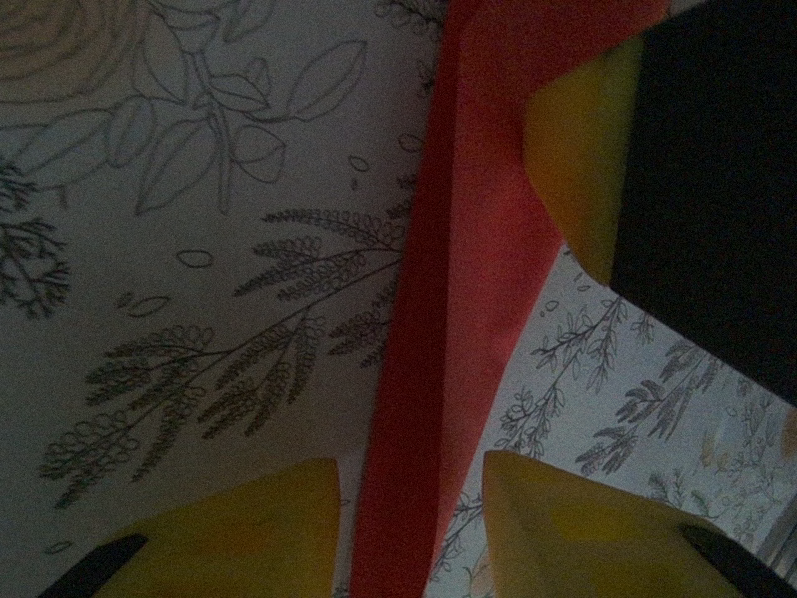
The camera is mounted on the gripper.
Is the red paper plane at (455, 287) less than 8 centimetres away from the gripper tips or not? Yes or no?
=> yes
